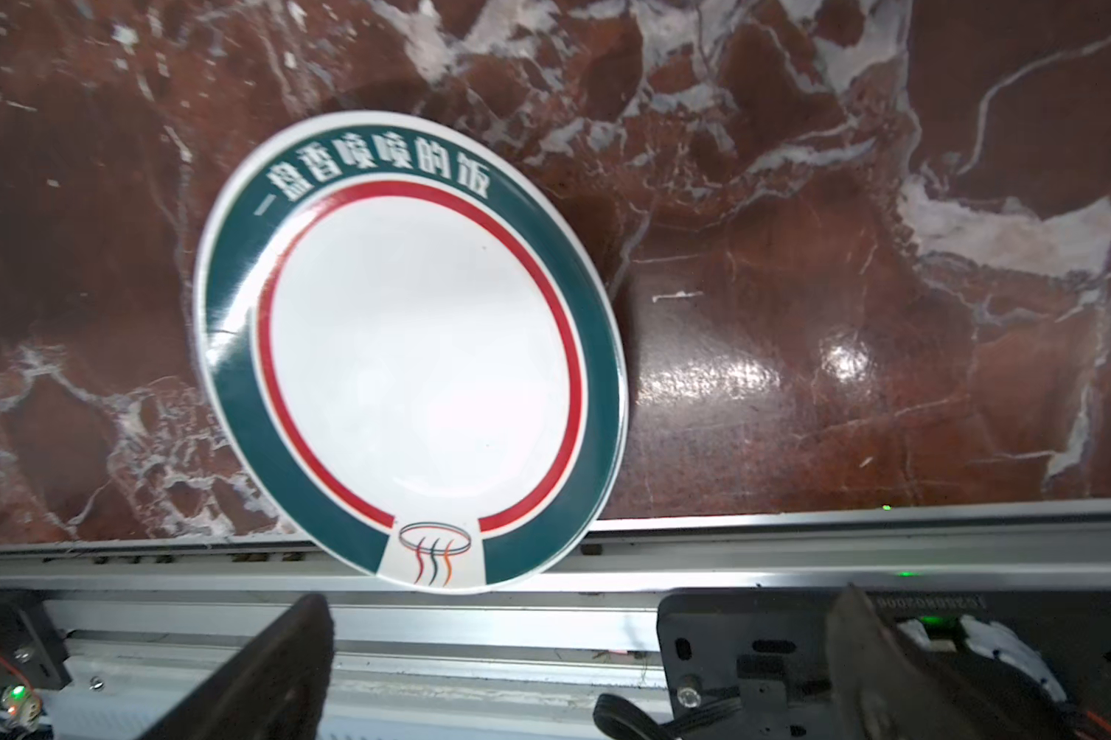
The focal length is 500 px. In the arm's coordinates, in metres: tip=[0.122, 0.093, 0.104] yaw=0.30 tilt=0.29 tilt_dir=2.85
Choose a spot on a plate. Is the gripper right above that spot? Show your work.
Plate: pixel (409, 348)
Spot straight below the gripper: (644, 389)
Offset right in the picture: about -0.099 m
Offset up in the picture: about 0.009 m
Picture right, in the arm's axes = (cos(yaw), sin(yaw)) = (cos(0.30), sin(0.30)) = (0.955, 0.296)
Picture up, in the arm's axes = (-sin(yaw), cos(yaw)) = (-0.296, 0.955)
Move = offset right * picture right + offset up * picture up = -0.099 * (0.955, 0.296) + 0.009 * (-0.296, 0.955) = (-0.097, -0.021) m
Target = tip + move = (0.122, 0.093) + (-0.097, -0.021) = (0.025, 0.072) m
Length of the move = sqrt((-0.097)^2 + (-0.021)^2) = 0.099 m
Lined up (within 0.02 m)? 0.099 >= 0.02, so no
